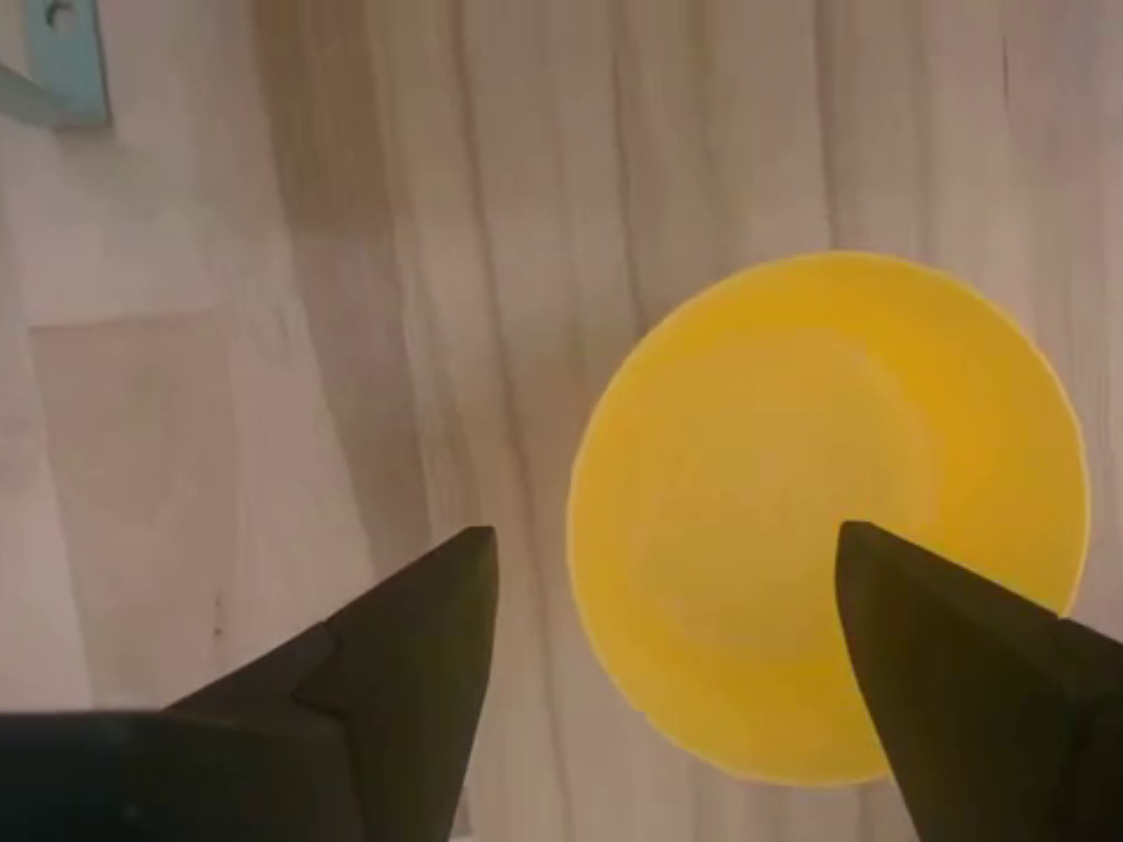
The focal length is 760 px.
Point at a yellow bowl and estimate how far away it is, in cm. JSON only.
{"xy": [838, 396], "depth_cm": 20.7}
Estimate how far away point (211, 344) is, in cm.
19.2
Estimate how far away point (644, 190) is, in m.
0.200
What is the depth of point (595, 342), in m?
0.202
